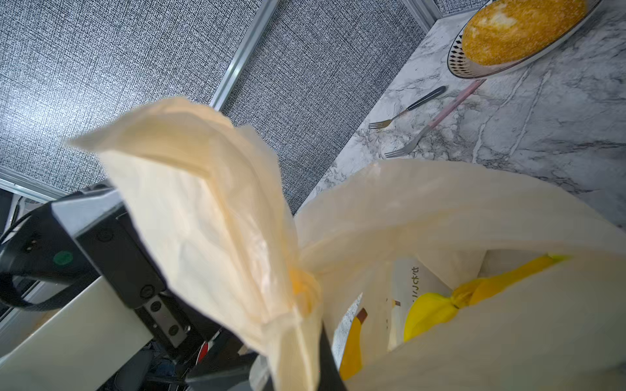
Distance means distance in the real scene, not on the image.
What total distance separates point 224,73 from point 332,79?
1.078 ft

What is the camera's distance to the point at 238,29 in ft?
1.941

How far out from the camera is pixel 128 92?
0.606 meters

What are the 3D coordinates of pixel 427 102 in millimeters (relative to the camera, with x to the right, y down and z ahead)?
(292, -197, 521)

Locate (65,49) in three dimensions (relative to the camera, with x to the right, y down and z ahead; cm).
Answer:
(-59.7, -32.7, 54.1)

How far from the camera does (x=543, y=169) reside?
0.948 ft

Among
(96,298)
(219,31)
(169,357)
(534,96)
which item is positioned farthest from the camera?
(219,31)

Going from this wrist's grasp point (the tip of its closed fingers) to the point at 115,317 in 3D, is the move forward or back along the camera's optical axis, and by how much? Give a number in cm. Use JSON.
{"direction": "forward", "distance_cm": 3.5}

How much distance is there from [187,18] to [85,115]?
38.3 cm

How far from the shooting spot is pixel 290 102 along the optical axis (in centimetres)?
71.2

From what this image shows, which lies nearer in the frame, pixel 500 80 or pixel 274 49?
pixel 500 80

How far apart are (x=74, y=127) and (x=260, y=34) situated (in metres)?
0.580

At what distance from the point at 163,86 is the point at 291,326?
0.745 metres

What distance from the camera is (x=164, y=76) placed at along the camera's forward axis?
606 mm

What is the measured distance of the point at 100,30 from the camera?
53.9 centimetres

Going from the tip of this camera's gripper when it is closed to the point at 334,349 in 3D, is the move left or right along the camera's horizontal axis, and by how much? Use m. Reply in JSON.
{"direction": "right", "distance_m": 0.050}

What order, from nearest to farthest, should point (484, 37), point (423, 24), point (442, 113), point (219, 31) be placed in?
1. point (484, 37)
2. point (442, 113)
3. point (219, 31)
4. point (423, 24)

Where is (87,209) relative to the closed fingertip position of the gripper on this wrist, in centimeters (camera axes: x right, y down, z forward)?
(-11.2, -4.2, 1.6)

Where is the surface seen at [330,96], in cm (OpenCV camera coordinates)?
(8.2, -29.4, 73.0)

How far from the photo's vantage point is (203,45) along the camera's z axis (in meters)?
0.593

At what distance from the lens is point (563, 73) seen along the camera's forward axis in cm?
32.0

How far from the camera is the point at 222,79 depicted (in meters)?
0.616

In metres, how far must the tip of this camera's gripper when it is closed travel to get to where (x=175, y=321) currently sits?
0.108

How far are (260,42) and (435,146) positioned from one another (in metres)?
0.532

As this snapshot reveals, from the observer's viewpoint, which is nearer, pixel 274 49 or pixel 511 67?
pixel 511 67

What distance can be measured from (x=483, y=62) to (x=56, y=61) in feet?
3.184
